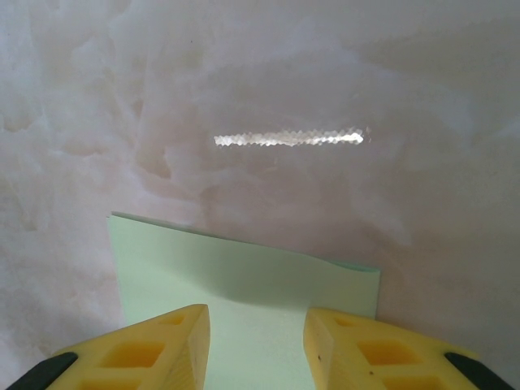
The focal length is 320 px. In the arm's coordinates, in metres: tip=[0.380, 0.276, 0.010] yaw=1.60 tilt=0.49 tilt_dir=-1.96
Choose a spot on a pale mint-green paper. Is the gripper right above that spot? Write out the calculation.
Pale mint-green paper: pixel (258, 290)
Spot straight below the gripper: (267, 312)
Error right in the picture ≈ -0.003 m
Error up in the picture ≈ 0.007 m
Picture right, in the arm's axes = (cos(yaw), sin(yaw)) = (cos(1.60), sin(1.60)) = (-0.029, 1.000)
Picture up, in the arm's axes = (-sin(yaw), cos(yaw)) = (-1.000, -0.029)
Move = error right × picture right + error up × picture up = -0.003 × (-0.029, 1.000) + 0.007 × (-1.000, -0.029) = (-0.007, -0.003) m
New position = tip + move = (0.380, 0.276) + (-0.007, -0.003) = (0.373, 0.273) m
Length of the move = √((-0.007)² + (-0.003)²) = 0.008 m
Lined up (within 0.02 m)? 0.008 < 0.02, so yes
